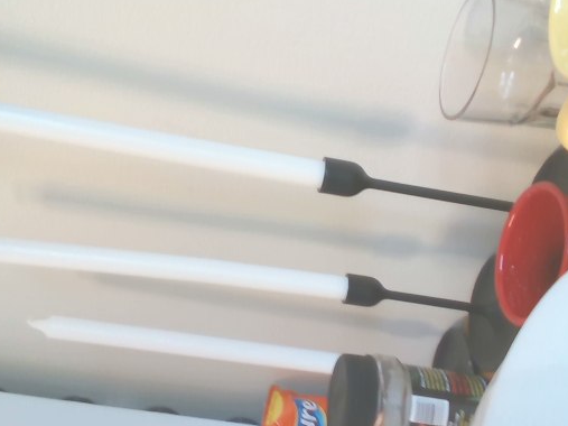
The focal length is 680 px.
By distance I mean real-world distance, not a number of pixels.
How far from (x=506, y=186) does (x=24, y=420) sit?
56.3 cm

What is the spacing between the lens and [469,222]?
1.970ft

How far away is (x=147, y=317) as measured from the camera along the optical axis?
0.711 m

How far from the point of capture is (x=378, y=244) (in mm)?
625

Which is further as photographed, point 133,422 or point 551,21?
point 133,422

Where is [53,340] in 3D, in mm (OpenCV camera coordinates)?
(-253, 140, 746)

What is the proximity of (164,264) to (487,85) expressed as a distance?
0.311m

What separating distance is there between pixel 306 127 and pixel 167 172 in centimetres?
12.9

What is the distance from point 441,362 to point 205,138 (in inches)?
12.96

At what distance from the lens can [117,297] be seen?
69.4 centimetres

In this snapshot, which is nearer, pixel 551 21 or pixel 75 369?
pixel 551 21

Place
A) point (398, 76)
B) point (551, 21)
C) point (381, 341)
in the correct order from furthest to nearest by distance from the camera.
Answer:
point (381, 341) → point (398, 76) → point (551, 21)

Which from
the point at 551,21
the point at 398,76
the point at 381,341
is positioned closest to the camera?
the point at 551,21

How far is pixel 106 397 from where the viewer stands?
80.9 cm

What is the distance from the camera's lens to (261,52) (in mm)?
516

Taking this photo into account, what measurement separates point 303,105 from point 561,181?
0.666ft

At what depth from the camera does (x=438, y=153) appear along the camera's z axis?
561 millimetres

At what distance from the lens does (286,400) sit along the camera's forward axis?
72.6 centimetres

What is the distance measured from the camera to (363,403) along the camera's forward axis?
457 mm

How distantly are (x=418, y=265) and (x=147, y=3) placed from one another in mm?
332

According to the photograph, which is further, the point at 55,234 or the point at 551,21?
the point at 55,234

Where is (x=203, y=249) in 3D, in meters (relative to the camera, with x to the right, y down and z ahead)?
(-0.076, 0.035, 0.641)

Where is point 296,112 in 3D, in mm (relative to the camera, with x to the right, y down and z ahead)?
(10, -80, 546)
